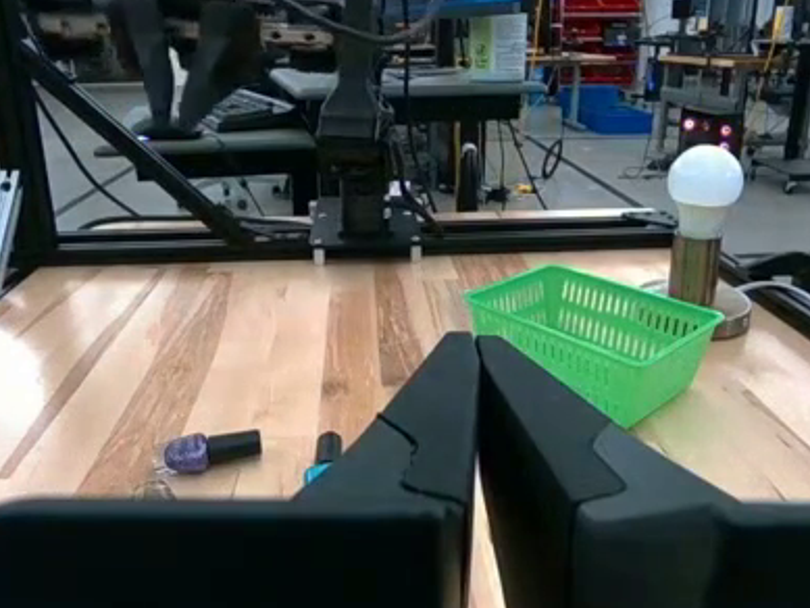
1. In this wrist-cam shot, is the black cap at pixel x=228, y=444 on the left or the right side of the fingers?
Left!
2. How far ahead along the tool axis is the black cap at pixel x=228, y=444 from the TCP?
Roughly 0.239 metres ahead of the tips.
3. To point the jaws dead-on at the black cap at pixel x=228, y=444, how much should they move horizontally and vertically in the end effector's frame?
Go 0.118 metres to the left and 0.196 metres down.
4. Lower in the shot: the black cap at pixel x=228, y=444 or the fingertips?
The black cap at pixel x=228, y=444 is lower in the shot.
